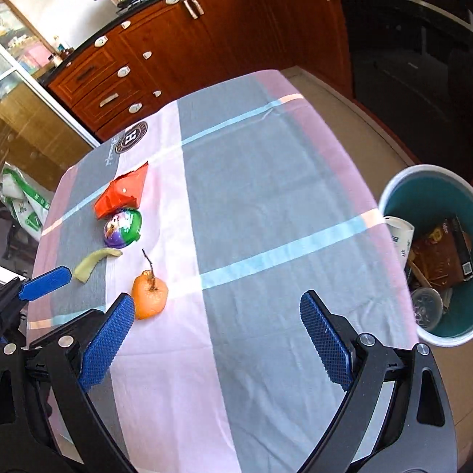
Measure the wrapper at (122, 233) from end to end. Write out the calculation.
Physical size: about 4.9 cm
Edges: (122, 248), (123, 208)
Apparent size = sqrt((123 - 122)^2 + (248 - 208)^2) = 40 px
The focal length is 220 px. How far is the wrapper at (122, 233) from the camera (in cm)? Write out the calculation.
Depth = focal length * physical size / apparent size = 220 * 4.9 / 40 = 26.9 cm
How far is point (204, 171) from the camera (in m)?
0.264
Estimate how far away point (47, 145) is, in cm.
76.1
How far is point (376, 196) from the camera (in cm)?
62.2
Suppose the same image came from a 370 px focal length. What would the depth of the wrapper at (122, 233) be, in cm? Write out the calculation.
Depth = focal length * physical size / apparent size = 370 * 4.9 / 40 = 45.3 cm
